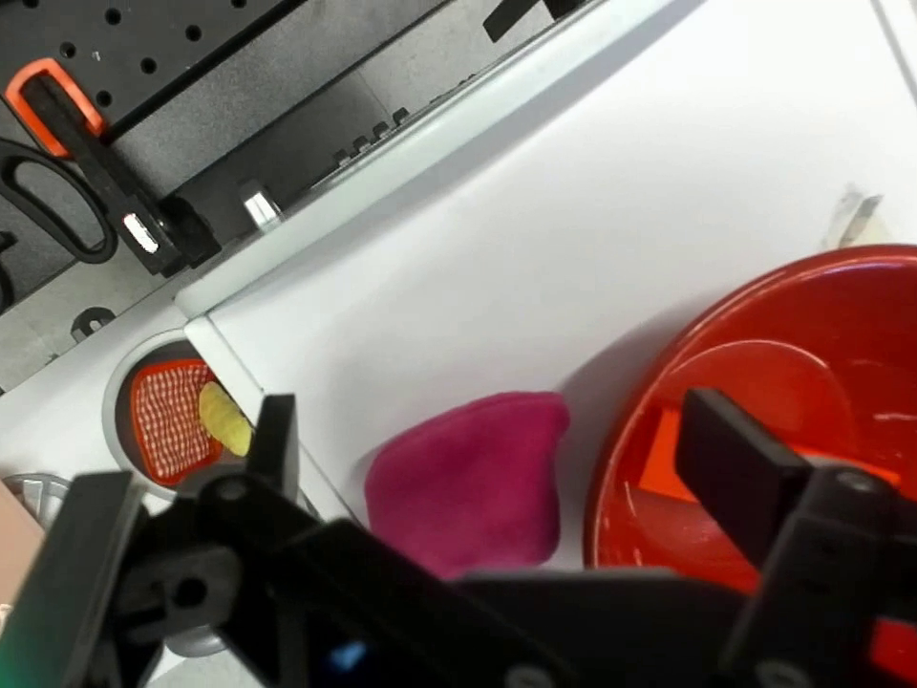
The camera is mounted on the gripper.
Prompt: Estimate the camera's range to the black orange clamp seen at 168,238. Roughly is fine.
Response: 31 cm

